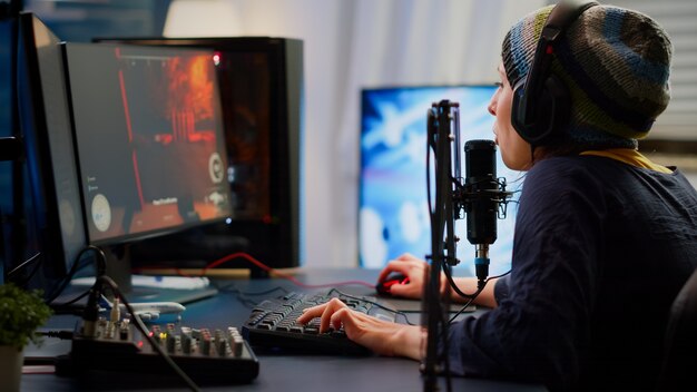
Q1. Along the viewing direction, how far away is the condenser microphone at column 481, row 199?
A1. 177.7 cm.

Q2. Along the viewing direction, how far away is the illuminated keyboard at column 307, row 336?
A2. 173.5 cm.

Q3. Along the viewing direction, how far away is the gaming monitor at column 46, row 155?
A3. 178.2 cm.

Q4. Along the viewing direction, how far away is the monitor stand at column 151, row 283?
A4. 234.1 cm.

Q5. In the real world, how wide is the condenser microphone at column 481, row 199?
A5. 5.4 cm.

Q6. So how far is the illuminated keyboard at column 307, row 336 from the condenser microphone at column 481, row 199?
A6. 31.1 cm.

